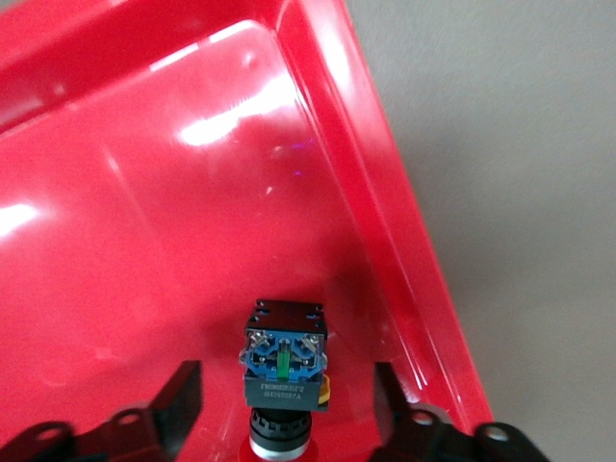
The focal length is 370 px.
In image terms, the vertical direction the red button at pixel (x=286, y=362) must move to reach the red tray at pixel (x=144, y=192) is up.
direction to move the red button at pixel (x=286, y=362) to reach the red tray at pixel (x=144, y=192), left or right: left
